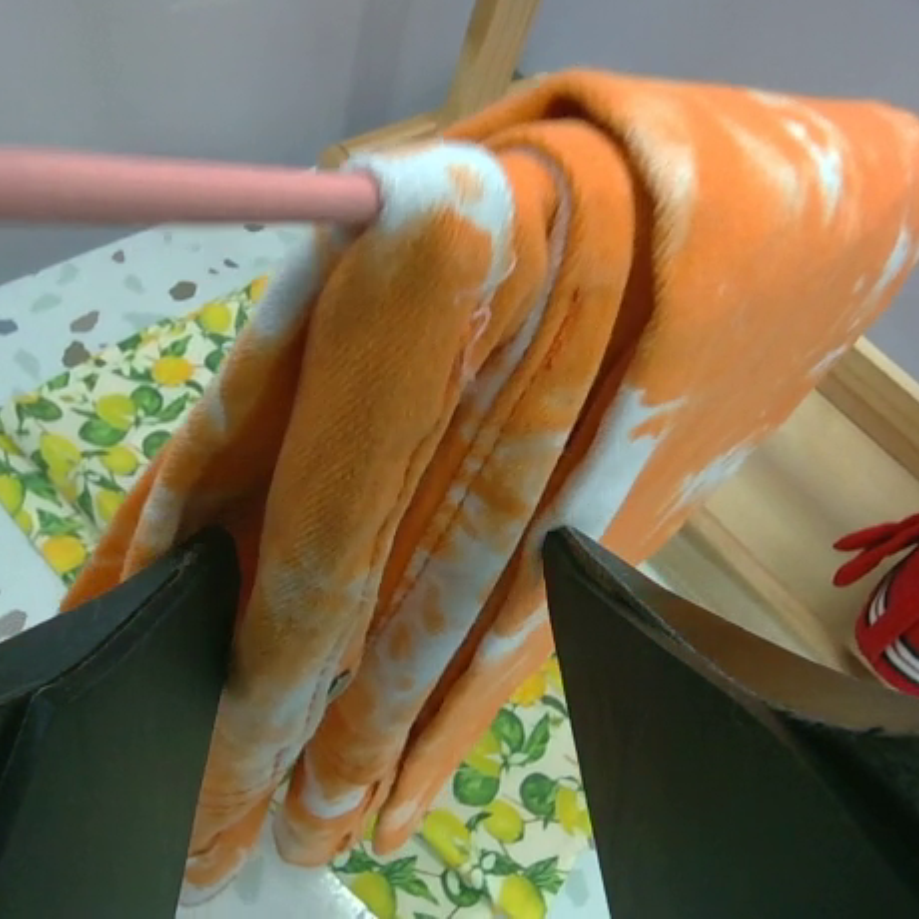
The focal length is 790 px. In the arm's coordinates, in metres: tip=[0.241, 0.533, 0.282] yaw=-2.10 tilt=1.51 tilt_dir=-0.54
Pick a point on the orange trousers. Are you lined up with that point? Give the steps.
Orange trousers: pixel (540, 300)
Going straight down, the gripper lands at: (388, 546)
Gap right in the image ≈ 0.010 m
Gap up in the image ≈ 0.008 m
Image right, in the arm's axes = (cos(yaw), sin(yaw)) = (cos(-2.10), sin(-2.10)) = (-0.505, -0.863)
Image up, in the arm's axes = (-sin(yaw), cos(yaw)) = (0.863, -0.505)
Move = gap right × image right + gap up × image up = 0.010 × (-0.505, -0.863) + 0.008 × (0.863, -0.505) = (0.002, -0.013) m
Goal = tip + move = (0.241, 0.533) + (0.002, -0.013) = (0.243, 0.520) m
Length of the move = √(0.002² + (-0.013)²) = 0.013 m
Lined up (within 0.02 m)? 0.013 < 0.02, so yes
